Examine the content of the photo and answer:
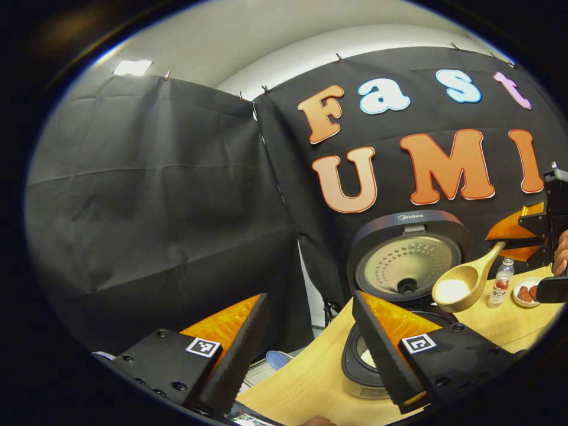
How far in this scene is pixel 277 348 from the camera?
0.830 metres

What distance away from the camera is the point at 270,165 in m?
1.135

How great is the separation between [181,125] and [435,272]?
1.024 meters

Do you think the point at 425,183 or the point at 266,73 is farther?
the point at 266,73

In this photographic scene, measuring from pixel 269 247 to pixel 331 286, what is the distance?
0.515 m

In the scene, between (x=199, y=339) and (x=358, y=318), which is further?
(x=358, y=318)

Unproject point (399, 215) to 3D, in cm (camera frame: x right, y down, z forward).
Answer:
(17.6, 0.3, 25.1)

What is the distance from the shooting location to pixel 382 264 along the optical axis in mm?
298

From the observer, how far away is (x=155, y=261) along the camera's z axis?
49.3cm

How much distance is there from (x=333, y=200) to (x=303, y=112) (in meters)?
0.594

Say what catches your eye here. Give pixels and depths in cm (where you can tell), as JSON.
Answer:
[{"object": "small bottle", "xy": [500, 283]}, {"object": "plate", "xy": [526, 293]}, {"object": "counter", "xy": [304, 384]}, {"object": "rice cooker", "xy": [399, 278], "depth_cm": 29.9}]

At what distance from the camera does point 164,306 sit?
18.27 inches

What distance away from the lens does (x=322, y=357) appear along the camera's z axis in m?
0.370

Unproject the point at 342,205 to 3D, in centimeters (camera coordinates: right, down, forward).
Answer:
(28.3, -4.4, 87.9)

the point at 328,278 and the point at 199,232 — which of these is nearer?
the point at 199,232

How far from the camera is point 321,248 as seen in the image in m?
1.064

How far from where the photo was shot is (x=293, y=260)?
42.09 inches

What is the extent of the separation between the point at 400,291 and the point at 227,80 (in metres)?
2.150
